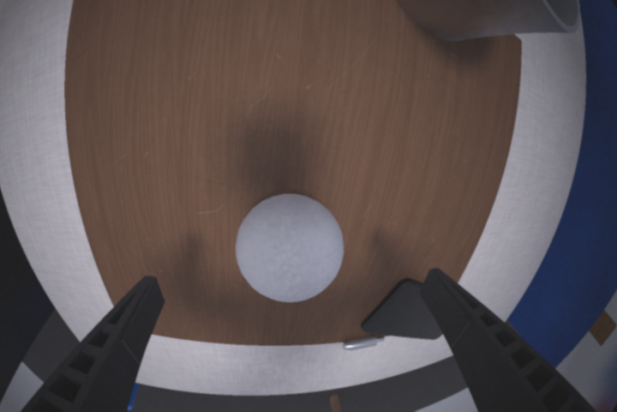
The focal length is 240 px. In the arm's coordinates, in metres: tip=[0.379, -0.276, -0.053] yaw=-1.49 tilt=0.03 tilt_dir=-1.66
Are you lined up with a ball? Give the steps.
Ball: pixel (290, 247)
Where the gripper would land: (294, 265)
Gap right in the image ≈ -0.003 m
Gap up in the image ≈ 0.006 m
Image right, in the arm's axes = (cos(yaw), sin(yaw)) = (cos(-1.49), sin(-1.49)) = (0.081, -0.997)
Image up, in the arm's axes = (-sin(yaw), cos(yaw)) = (0.997, 0.081)
Move = gap right × image right + gap up × image up = -0.003 × (0.081, -0.997) + 0.006 × (0.997, 0.081) = (0.006, 0.003) m
Goal = tip + move = (0.379, -0.276) + (0.006, 0.003) = (0.385, -0.273) m
Distance to move = √(0.006² + 0.003²) = 0.007 m
Lined up (within 0.02 m)? 0.007 < 0.02, so yes
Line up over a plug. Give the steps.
Plug: pixel (362, 342)
Where the gripper would land: (294, 265)
Gap right in the image ≈ 0.079 m
Gap up in the image ≈ -0.146 m
Image right, in the arm's axes = (cos(yaw), sin(yaw)) = (cos(-1.49), sin(-1.49)) = (0.081, -0.997)
Image up, in the arm's axes = (-sin(yaw), cos(yaw)) = (0.997, 0.081)
Move = gap right × image right + gap up × image up = 0.079 × (0.081, -0.997) + (-0.146) × (0.997, 0.081) = (-0.139, -0.091) m
Goal = tip + move = (0.379, -0.276) + (-0.139, -0.091) = (0.240, -0.367) m
Distance to move = √((-0.139)² + (-0.091)²) = 0.166 m
Lined up already (within 0.02 m)? 0.166 ≥ 0.02, so no
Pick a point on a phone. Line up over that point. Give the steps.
Phone: pixel (403, 314)
Where the gripper would land: (294, 265)
Gap right in the image ≈ 0.115 m
Gap up in the image ≈ -0.111 m
Image right, in the arm's axes = (cos(yaw), sin(yaw)) = (cos(-1.49), sin(-1.49)) = (0.081, -0.997)
Image up, in the arm's axes = (-sin(yaw), cos(yaw)) = (0.997, 0.081)
Move = gap right × image right + gap up × image up = 0.115 × (0.081, -0.997) + (-0.111) × (0.997, 0.081) = (-0.101, -0.124) m
Goal = tip + move = (0.379, -0.276) + (-0.101, -0.124) = (0.278, -0.400) m
Distance to move = √((-0.101)² + (-0.124)²) = 0.160 m
Lined up already (within 0.02 m)? 0.160 ≥ 0.02, so no
